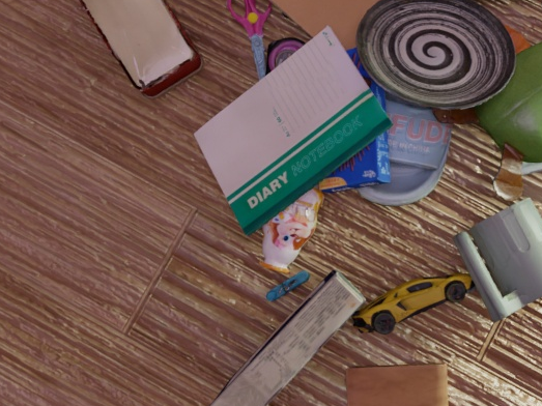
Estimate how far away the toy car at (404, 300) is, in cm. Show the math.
Endpoints: (354, 326), (468, 274)
Physical size ≈ 14.0 cm
Apparent size = √((468 - 354)² + (326 - 274)²) = 125 px
Focal length ≈ 950 px
Depth = focal length × physical size / apparent size = 950 × 14.0 / 125 = 106.4 cm
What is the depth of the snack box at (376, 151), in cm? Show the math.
Endpoints: (356, 50), (325, 191)
Physical size ≈ 16.4 cm
Apparent size = √((356 - 325)² + (191 - 50)²) = 144 px
Depth = focal length × physical size / apparent size = 950 × 16.4 / 144 = 108.2 cm
